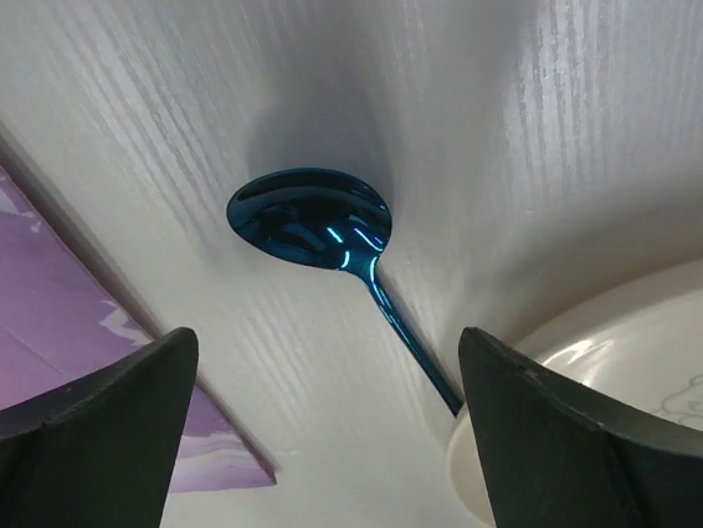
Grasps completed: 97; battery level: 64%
(1) In this image, is the spot at 276,367 over 45 cm away from the camera?
Solution: nope
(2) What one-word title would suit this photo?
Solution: Tableware
(3) Which lies at the greater depth: the blue spoon at pixel 311,216 or the spot at 234,524? Use a full sentence.
Solution: Looking at the blue spoon at pixel 311,216 and the spot at 234,524, the one further back is the spot at 234,524.
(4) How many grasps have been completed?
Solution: 97 grasps have been completed.
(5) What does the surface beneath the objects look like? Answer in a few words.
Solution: Pale, with a streaky grain
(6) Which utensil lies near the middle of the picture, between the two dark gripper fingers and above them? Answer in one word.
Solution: Spoon
(7) Estimate how far from the lens the cream plate at pixel 612,378 is. Use a full sentence.
Solution: The camera sees the cream plate at pixel 612,378 at a depth of 18.0 cm.
(8) I'm wondering how far the cream plate at pixel 612,378 is from the spot at 276,367. Use a full sentence.
Solution: Going straight from the spot at 276,367 to the cream plate at pixel 612,378 covers 12.7 cm.
